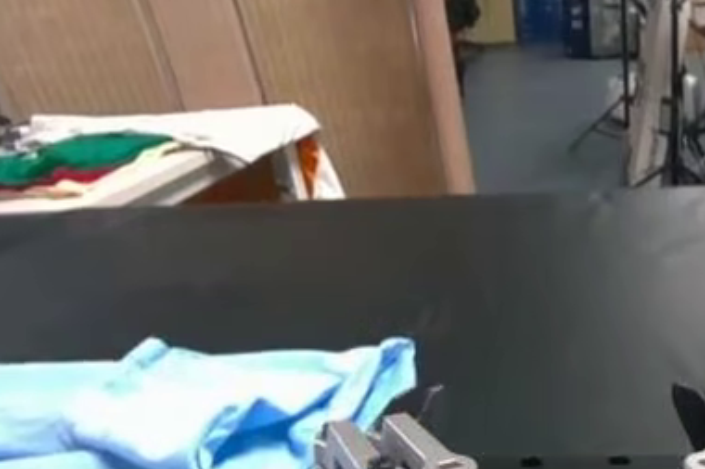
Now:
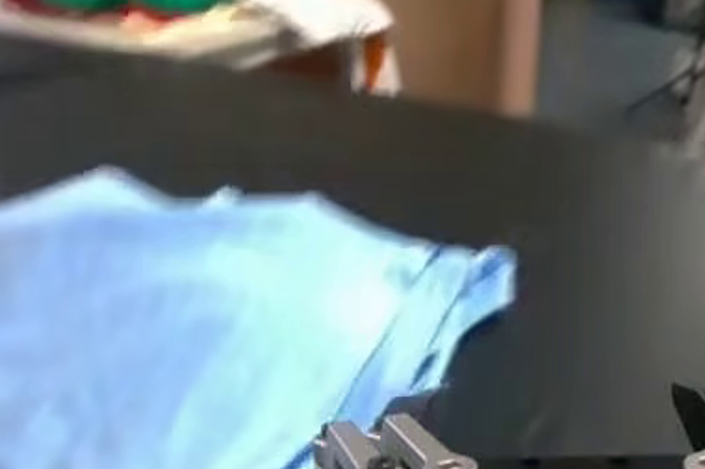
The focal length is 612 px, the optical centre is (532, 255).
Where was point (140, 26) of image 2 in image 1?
[74, 185]
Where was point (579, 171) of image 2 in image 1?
[483, 244]
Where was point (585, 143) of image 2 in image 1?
[489, 215]
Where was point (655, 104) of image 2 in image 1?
[599, 133]
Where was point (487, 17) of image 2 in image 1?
[414, 94]
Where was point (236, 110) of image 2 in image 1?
[166, 257]
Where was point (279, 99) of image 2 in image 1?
[205, 236]
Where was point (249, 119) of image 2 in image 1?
[178, 263]
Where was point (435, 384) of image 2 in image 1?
out of view
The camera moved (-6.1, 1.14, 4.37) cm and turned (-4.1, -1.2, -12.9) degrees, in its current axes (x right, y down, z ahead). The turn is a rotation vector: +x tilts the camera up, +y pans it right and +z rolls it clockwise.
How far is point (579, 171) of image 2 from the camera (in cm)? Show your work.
Match in image 1: (483, 244)
Lens distortion: small
With the camera's turn undone = (483, 244) rotated by (4.1, 1.2, 12.9) degrees = (504, 191)
Parallax in x = 504 − 579 = -75 px
Pixels from centre = 504 − 532 = -28 px
Depth = (focal length × move right − pixels from centre × move ahead) ÷ parallax = (612 × (-6.1) − (-28) × 4.37) ÷ (-75) = (-3733.2 − (-122.36)) ÷ (-75) = -3610.84 ÷ (-75) = 48.1 cm
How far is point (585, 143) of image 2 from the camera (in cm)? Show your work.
Match in image 1: (489, 215)
Lens distortion: small
With the camera's turn undone = (489, 215) rotated by (4.1, 1.2, 12.9) degrees = (516, 164)
Parallax in x = 516 − 585 = -69 px
Pixels from centre = 516 − 532 = -16 px
Depth = (focal length × move right − pixels from centre × move ahead) ÷ parallax = (612 × (-6.1) − (-16) × 4.37) ÷ (-69) = (-3733.2 − (-69.92)) ÷ (-69) = -3663.28 ÷ (-69) = 53.1 cm
